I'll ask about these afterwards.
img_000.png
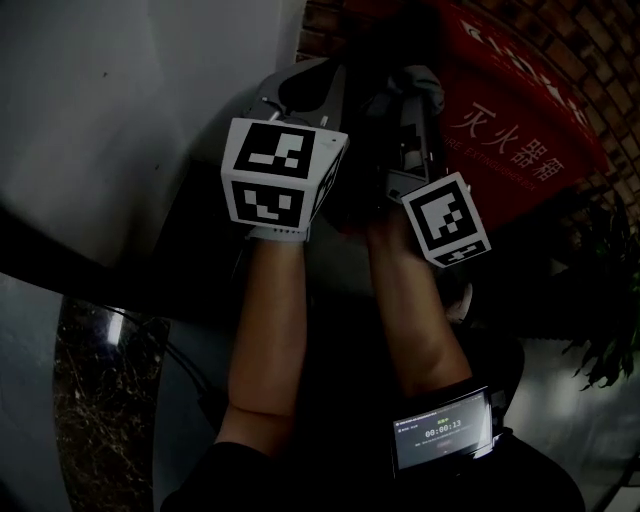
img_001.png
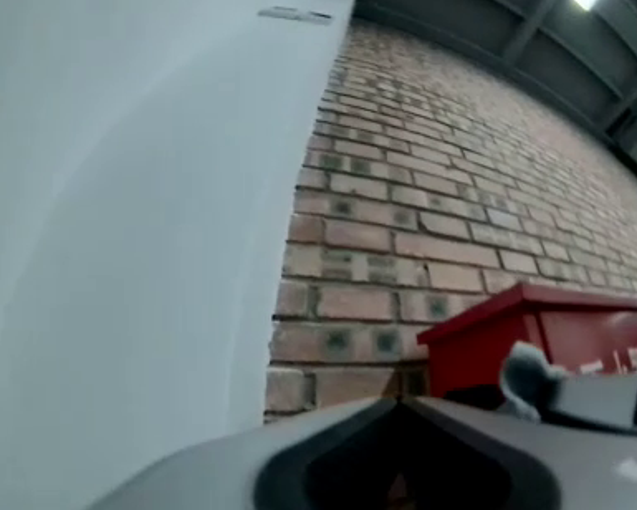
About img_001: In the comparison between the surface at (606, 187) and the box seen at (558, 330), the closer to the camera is the box seen at (558, 330).
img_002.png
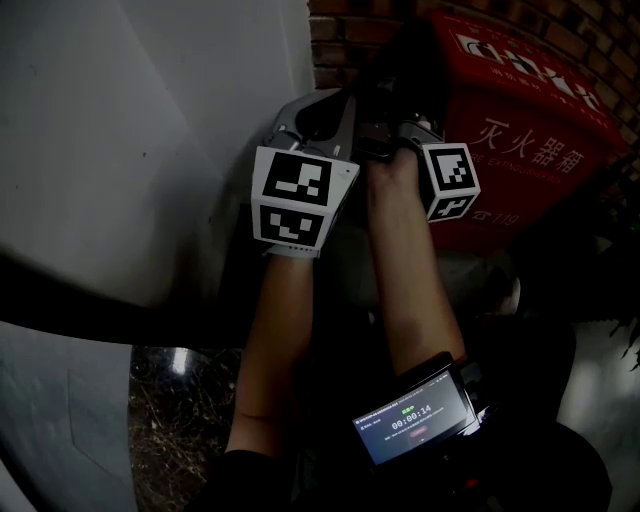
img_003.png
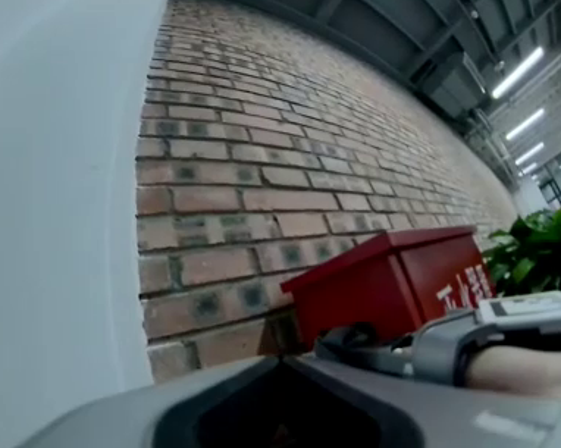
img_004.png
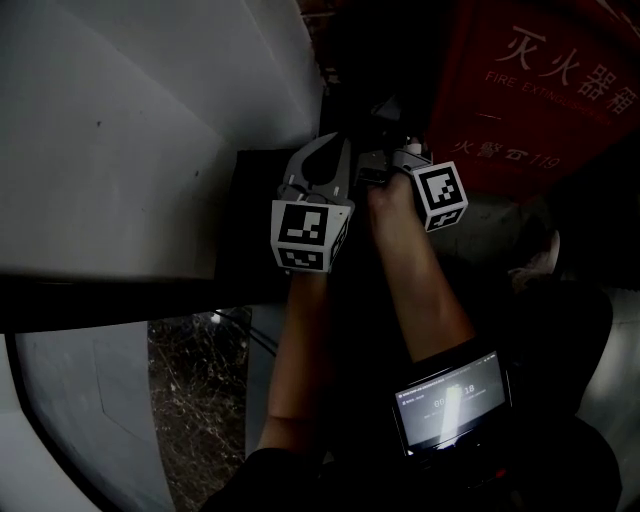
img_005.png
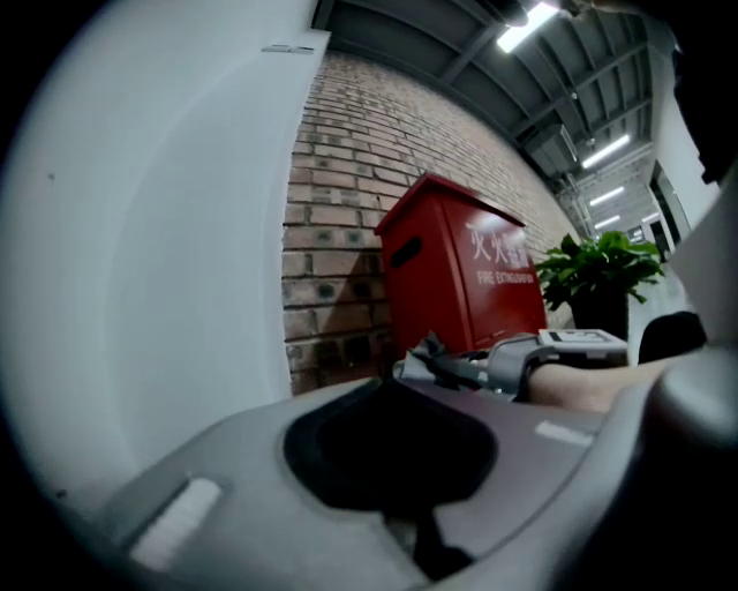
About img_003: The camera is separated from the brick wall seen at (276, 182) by 465 mm.
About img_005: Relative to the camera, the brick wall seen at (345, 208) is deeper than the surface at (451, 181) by 167 mm.
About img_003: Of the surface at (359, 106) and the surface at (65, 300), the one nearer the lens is the surface at (65, 300).
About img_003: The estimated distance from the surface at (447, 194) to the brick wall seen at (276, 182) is 1087 mm.
